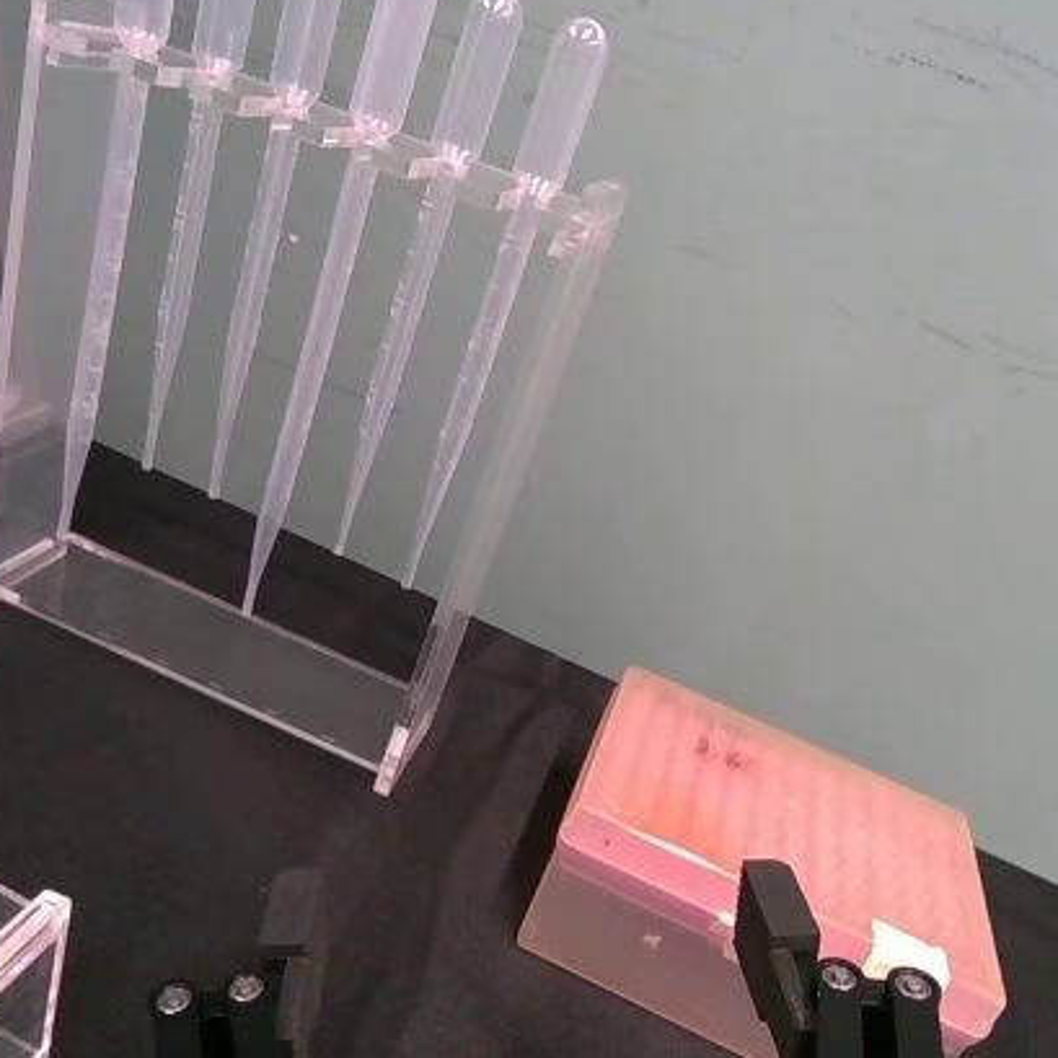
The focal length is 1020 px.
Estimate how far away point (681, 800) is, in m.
0.282
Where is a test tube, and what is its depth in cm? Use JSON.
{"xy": [575, 60], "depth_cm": 23.8}
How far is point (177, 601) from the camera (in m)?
0.366
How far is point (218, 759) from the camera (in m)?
0.319
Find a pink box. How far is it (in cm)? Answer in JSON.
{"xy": [691, 790], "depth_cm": 28.7}
